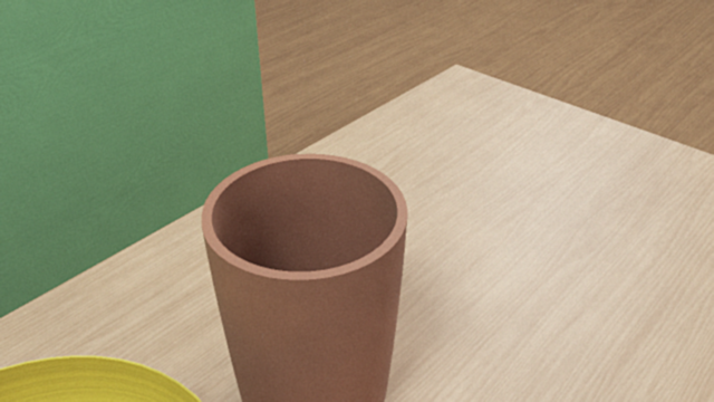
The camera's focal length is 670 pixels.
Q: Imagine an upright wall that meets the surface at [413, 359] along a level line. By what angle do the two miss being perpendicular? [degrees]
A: 0
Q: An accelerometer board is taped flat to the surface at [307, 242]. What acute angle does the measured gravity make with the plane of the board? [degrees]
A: 3
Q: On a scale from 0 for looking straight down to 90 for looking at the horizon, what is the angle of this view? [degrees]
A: 53
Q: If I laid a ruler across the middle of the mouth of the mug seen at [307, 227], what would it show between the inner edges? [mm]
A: 86
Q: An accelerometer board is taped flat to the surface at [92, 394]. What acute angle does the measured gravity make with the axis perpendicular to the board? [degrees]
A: 74
